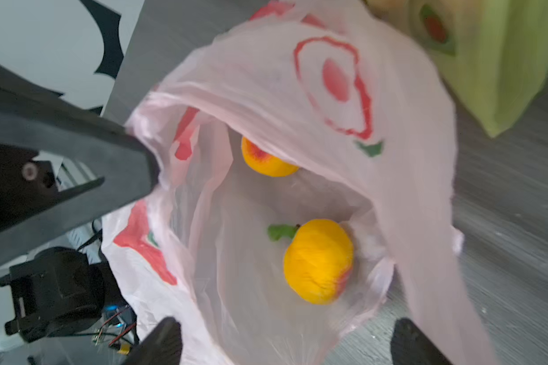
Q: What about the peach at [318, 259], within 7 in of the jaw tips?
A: yes
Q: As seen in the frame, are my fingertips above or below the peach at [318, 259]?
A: below
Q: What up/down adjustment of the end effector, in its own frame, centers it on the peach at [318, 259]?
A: down 2.2 in
